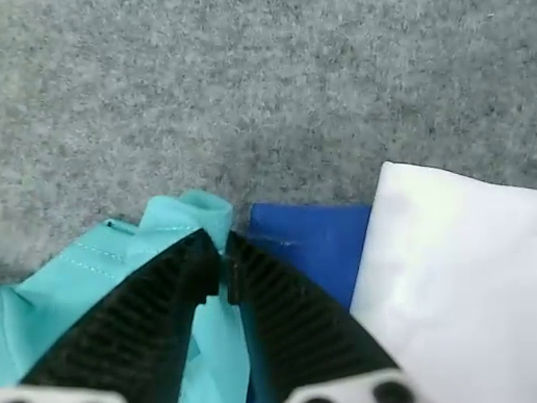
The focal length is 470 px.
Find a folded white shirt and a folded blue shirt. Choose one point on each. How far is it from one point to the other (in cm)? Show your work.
Folded white shirt: at (474, 292), depth ~ 15.3 cm
Folded blue shirt: at (307, 243), depth ~ 16.7 cm
Offset across the image ~ 5.4 cm
Depth offset = 16.7 - 15.3 = 1.4 cm
Total distance = sqrt(offset across the image**2 + depth offset**2) = sqrt(5.4**2 + 1.4**2) = 5.6 cm
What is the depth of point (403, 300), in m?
0.151
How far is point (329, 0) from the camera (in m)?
0.174
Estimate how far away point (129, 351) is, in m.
0.089
